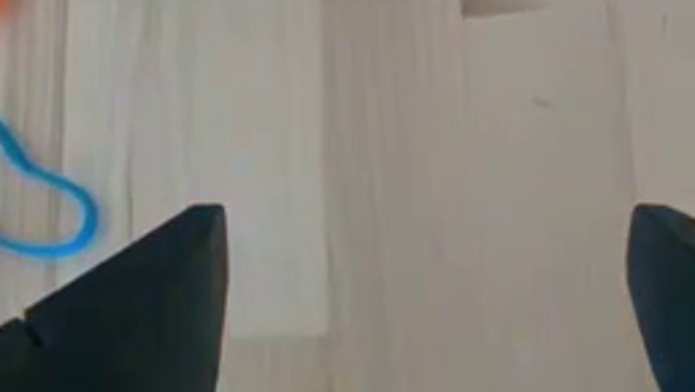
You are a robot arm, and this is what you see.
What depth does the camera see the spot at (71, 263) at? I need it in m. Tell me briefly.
Somewhere near 0.300 m.
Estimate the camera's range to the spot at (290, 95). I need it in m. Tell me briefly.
The spot at (290, 95) sits about 0.287 m away.
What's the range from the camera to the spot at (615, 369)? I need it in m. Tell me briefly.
0.255 m.
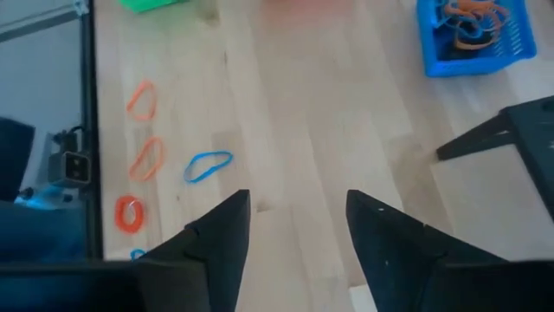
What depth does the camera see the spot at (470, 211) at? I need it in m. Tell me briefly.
Somewhere near 0.345 m.
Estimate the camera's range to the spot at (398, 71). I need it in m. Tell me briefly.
The spot at (398, 71) sits about 0.405 m away.
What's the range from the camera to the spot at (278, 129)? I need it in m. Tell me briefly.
0.411 m.
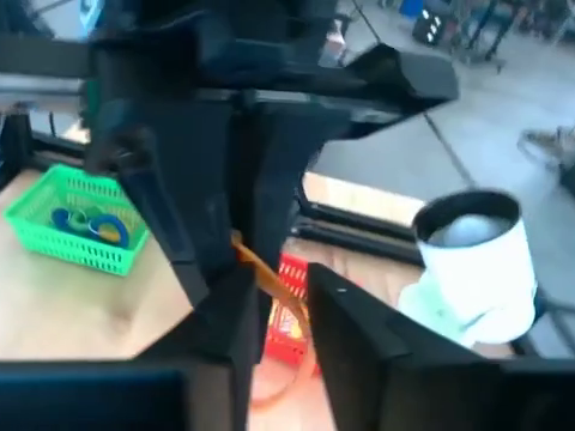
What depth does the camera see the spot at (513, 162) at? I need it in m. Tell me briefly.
Somewhere near 3.419 m.
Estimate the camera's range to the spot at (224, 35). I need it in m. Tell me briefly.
The spot at (224, 35) sits about 0.098 m away.
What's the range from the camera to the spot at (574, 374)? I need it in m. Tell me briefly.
0.037 m.
